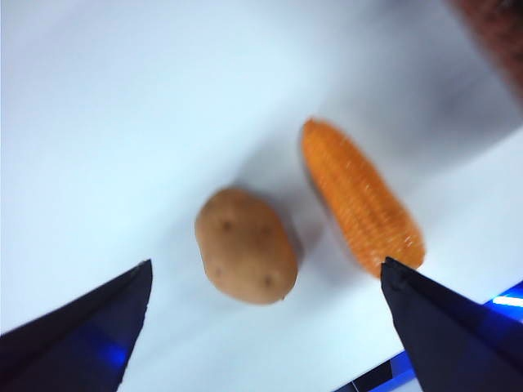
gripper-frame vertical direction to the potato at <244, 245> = down
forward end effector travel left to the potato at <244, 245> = 4.1 in
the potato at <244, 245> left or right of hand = left
